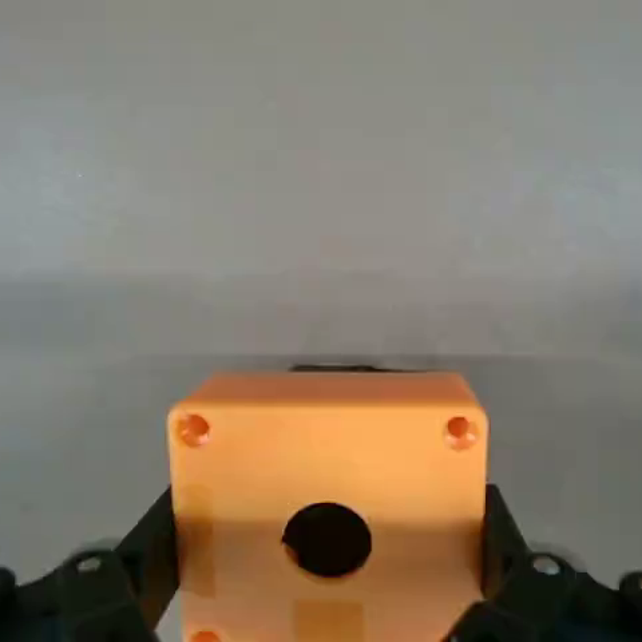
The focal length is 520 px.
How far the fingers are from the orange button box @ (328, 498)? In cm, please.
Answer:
approximately 3.3 cm
